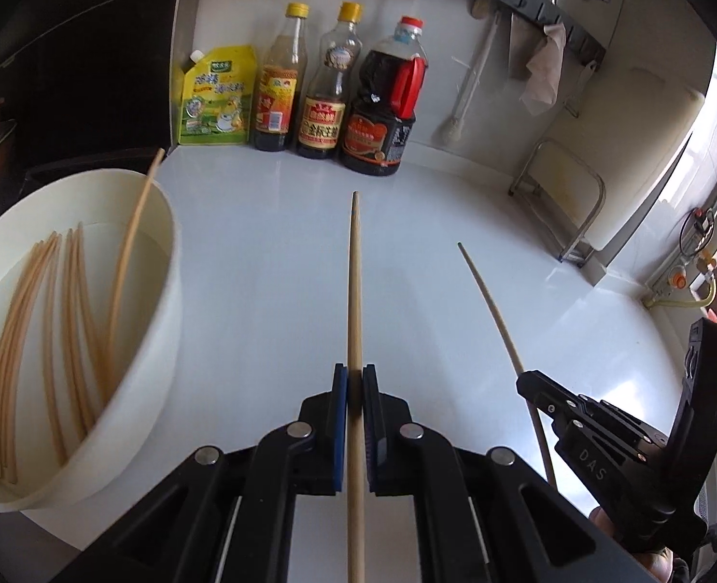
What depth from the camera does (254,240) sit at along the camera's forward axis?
282mm

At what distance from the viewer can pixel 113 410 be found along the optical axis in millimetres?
82

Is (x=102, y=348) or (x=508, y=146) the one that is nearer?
(x=102, y=348)

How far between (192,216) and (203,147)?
7.98 inches

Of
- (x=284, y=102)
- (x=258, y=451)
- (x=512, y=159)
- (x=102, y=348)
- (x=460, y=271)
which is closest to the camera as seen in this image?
(x=258, y=451)

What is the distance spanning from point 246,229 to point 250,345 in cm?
13.8

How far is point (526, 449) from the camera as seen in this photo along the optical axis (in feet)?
0.652

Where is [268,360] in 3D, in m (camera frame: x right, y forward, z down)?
(-0.065, 0.204, 0.050)

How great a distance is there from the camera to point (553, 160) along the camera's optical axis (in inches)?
17.34

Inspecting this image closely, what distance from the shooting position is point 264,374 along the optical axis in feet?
0.643

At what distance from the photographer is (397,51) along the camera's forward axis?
305mm

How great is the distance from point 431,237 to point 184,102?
17.71 inches

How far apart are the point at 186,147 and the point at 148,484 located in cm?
47.6

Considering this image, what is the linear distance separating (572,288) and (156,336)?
1.725 feet

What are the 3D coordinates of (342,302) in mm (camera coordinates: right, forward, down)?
(-14, 257, 10)

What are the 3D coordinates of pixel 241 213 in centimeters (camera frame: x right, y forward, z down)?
(-13.0, 30.4, -8.7)

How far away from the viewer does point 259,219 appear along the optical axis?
0.304m

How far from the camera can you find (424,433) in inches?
2.90

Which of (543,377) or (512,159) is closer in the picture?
(543,377)

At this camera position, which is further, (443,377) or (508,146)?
(508,146)

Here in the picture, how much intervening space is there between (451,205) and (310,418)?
0.431m

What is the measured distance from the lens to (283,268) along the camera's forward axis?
266 millimetres

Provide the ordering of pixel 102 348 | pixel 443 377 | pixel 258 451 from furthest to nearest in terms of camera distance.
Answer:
pixel 443 377 > pixel 102 348 > pixel 258 451
